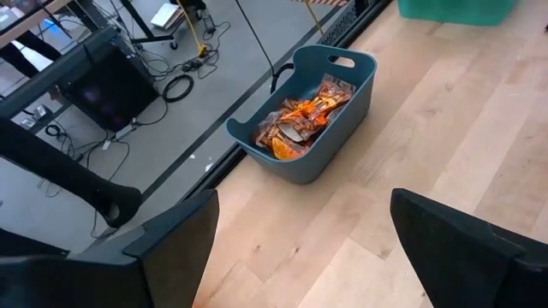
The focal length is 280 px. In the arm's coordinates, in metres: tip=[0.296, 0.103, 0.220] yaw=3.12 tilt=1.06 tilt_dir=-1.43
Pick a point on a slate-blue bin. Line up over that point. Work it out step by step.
Slate-blue bin: at (343, 111)
Spot straight below the gripper: below the image
Error right in the image ~ 0.032 m
Error up in the image ~ 0.203 m
Image right, in the arm's axes = (cos(yaw), sin(yaw)) = (cos(3.12), sin(3.12)) = (-1.000, 0.022)
Image up, in the arm's axes = (-sin(yaw), cos(yaw)) = (-0.022, -1.000)
Move = error right * image right + error up * image up = 0.032 * (-1.000, 0.022) + 0.203 * (-0.022, -1.000) = (-0.036, -0.202) m
New position = tip + move = (0.296, 0.103) + (-0.036, -0.202) = (0.260, -0.099) m
Length of the move = sqrt((-0.036)**2 + (-0.202)**2) = 0.205 m
Lined up before the move (within 0.02 m)? 0.205 >= 0.02, so no
